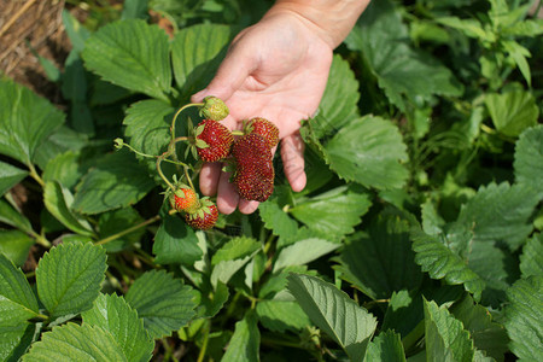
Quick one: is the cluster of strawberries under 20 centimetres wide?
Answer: Yes.
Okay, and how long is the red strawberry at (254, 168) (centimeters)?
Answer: 5.0
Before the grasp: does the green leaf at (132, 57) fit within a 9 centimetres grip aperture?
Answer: Yes.
